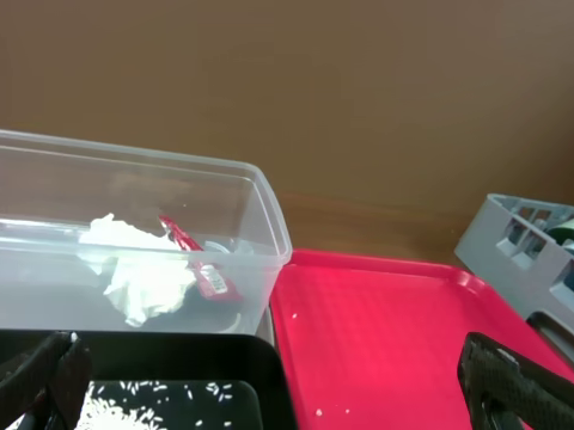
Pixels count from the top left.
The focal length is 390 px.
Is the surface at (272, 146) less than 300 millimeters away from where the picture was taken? No.
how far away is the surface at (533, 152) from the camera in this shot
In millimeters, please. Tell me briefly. I'd say 741 millimeters.
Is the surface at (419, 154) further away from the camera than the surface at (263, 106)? Yes.
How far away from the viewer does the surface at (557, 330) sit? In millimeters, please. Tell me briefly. Roughly 444 millimeters.
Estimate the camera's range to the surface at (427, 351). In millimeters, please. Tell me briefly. Its depth is about 388 millimeters.
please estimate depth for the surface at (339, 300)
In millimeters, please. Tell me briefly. I'd estimate 428 millimeters.
